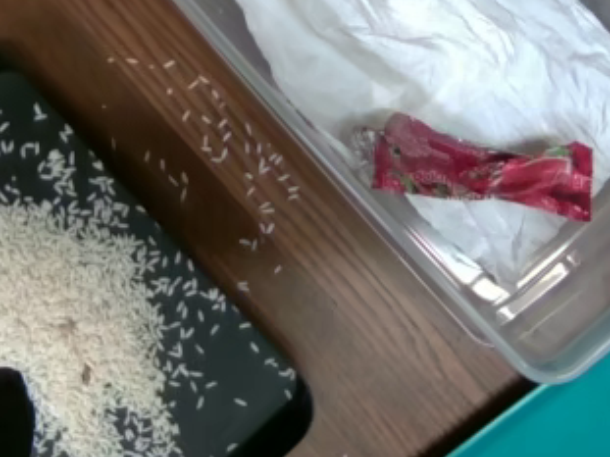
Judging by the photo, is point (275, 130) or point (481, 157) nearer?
point (481, 157)

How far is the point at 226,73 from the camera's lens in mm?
362

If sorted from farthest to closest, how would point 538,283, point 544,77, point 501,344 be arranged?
point 538,283 → point 544,77 → point 501,344

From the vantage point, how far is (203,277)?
36.9cm

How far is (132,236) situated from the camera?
1.208 feet

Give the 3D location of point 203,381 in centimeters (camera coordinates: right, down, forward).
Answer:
(-5.7, 8.6, 37.3)

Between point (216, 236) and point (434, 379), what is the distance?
5.92 inches

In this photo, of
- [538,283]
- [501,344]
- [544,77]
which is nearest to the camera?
[501,344]

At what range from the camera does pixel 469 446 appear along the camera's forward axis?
0.37 m

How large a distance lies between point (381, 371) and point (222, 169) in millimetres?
148

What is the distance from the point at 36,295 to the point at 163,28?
0.17 meters

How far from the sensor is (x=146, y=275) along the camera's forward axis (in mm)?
370

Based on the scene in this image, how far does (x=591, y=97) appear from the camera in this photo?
0.33 metres

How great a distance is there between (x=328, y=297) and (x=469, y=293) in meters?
0.08

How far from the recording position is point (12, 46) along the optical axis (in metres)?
0.36

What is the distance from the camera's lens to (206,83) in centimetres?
36.2

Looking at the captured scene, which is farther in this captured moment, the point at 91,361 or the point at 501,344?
the point at 91,361

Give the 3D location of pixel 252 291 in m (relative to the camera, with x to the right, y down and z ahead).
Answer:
(-0.030, 0.035, 0.372)

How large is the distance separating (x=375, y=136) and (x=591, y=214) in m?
0.13

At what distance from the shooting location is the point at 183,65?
1.188 ft

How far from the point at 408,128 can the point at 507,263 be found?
0.312 feet

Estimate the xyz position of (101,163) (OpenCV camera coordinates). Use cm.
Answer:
(-11.5, -3.7, 36.5)

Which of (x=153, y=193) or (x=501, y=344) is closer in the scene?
(x=501, y=344)
